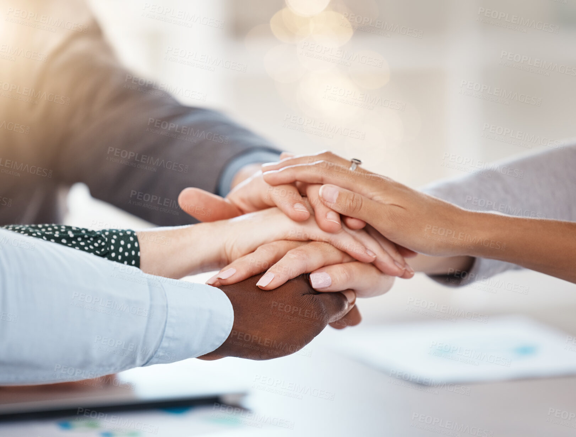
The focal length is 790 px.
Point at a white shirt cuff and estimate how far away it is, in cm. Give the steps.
Location: (193, 322)
Opposite edges: (165, 362), (216, 288)
Apparent span = √((216 - 165)² + (362 - 288)²) = 90 px
Real span ≈ 7.8 cm
Depth = focal length × real span / apparent span = 790 × 7.8 / 90 = 68.5 cm
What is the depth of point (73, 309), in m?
0.630
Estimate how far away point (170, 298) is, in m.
0.678
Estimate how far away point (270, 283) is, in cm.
80.5
